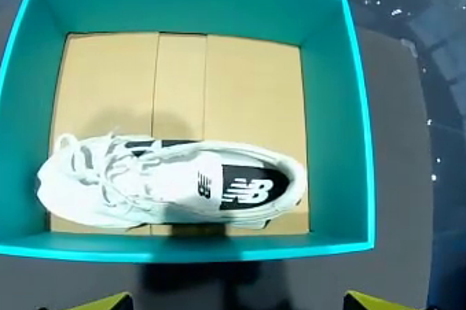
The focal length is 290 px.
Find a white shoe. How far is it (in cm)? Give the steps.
Position in the image: (169, 184)
Endpoints: (169, 223), (173, 140)
Size in the image = √((173 - 169)² + (223 - 140)²) = 83 px
Real size ≈ 7.9 cm
Distance = focal length · real size / size in the image = 290 · 7.9 / 83 = 27.6 cm
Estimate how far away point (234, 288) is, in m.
0.372
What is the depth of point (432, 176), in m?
0.467
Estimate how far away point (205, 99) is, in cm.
37.1
